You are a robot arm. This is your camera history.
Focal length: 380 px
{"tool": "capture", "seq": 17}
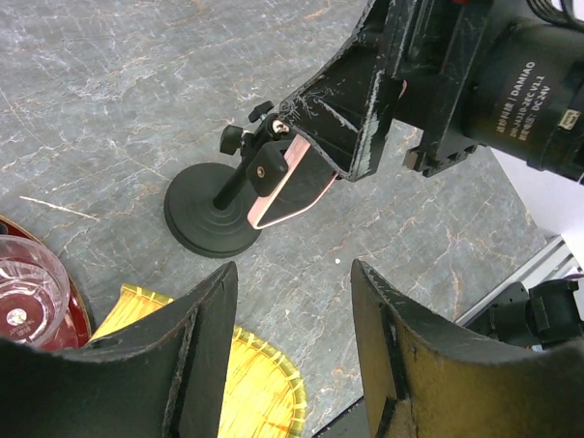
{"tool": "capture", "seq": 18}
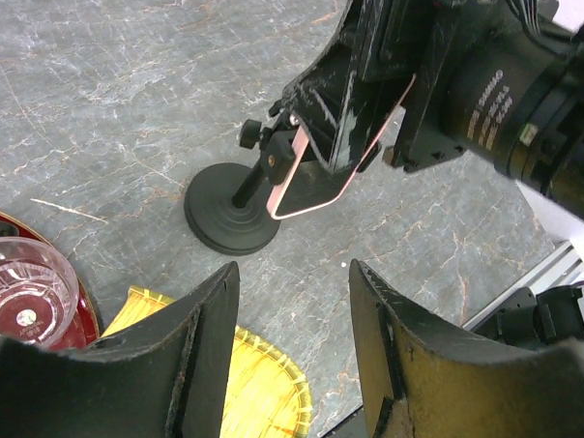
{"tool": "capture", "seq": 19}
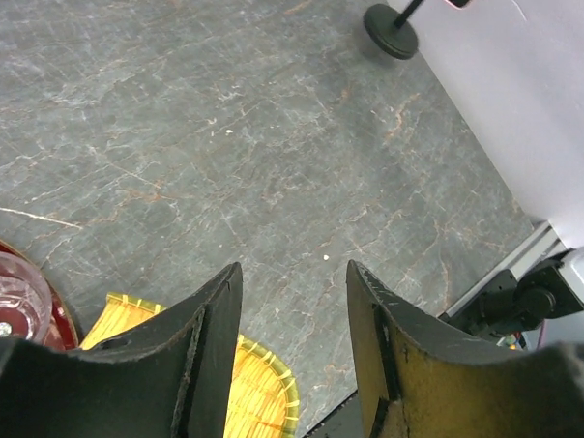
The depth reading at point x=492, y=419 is 4.4 cm.
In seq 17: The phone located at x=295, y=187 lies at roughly 28.6 cm from the camera.
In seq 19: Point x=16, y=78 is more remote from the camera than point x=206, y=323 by 30.8 cm.
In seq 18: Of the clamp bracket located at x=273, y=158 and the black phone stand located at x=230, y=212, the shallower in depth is the clamp bracket.
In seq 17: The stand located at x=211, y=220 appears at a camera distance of 41.0 cm.
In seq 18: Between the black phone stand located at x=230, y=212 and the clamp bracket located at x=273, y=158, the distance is 15.4 cm.
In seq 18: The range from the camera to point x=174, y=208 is 41.5 cm.
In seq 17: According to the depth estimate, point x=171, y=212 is 39.6 cm from the camera.
